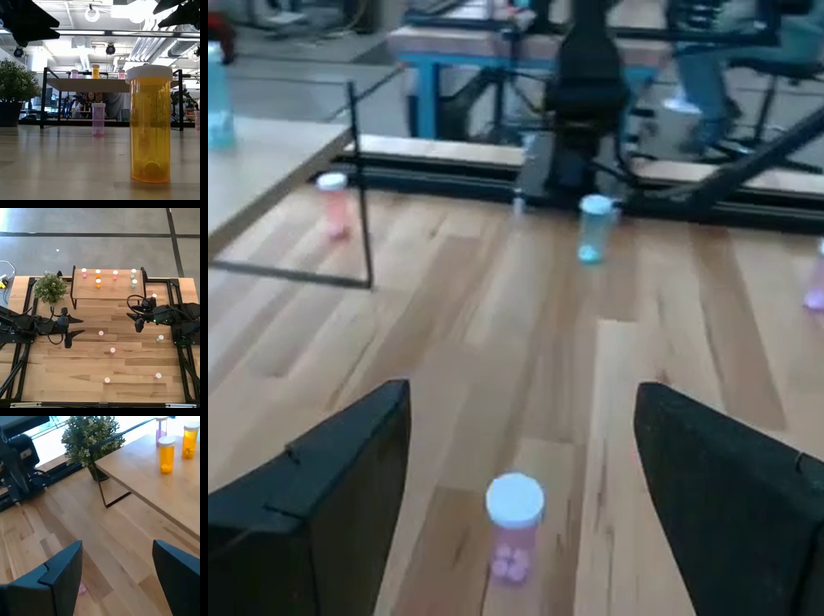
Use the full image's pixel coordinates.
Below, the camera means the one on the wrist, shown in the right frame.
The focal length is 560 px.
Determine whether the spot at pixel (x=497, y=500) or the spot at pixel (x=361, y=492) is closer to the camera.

Closer: the spot at pixel (x=361, y=492)

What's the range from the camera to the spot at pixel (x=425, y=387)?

Looks like 397mm.

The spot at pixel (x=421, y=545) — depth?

It's roughly 298mm from the lens.

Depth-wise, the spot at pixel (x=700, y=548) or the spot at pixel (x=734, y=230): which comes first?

The spot at pixel (x=700, y=548) is nearer.

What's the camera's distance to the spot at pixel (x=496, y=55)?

It's 1498mm away.

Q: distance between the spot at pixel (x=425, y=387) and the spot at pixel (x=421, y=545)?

Best guess: 123mm.

